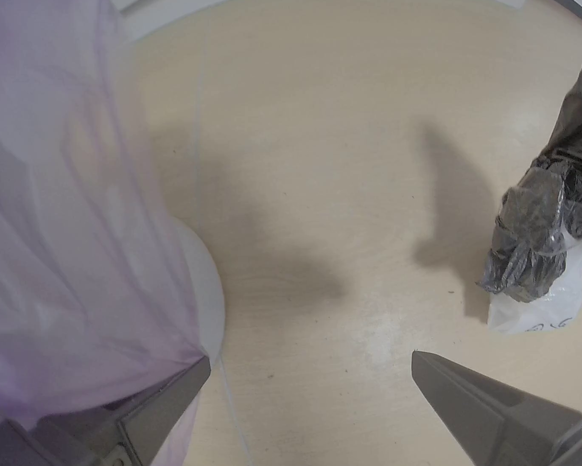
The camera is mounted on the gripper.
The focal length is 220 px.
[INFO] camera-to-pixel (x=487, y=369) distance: 0.134 metres.
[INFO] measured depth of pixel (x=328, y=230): 0.188 metres.
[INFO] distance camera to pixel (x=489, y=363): 0.135 metres.
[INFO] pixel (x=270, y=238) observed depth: 0.195 metres.
